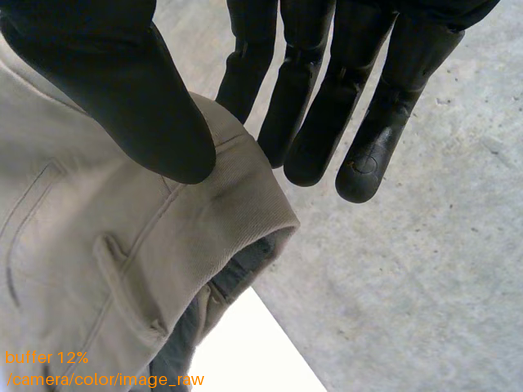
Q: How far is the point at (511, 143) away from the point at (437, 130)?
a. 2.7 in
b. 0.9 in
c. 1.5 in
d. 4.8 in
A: d
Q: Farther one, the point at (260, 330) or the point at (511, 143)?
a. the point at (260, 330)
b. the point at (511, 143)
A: a
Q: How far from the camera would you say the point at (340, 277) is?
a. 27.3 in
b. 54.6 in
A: a
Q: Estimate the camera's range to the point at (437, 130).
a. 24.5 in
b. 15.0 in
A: a
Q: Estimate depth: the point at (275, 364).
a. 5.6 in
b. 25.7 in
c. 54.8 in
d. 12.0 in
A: b
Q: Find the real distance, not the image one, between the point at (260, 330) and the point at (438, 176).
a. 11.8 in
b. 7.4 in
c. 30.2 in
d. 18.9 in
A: d
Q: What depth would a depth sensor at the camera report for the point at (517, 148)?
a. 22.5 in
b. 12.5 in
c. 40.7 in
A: a
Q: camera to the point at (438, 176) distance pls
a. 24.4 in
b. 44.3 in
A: a
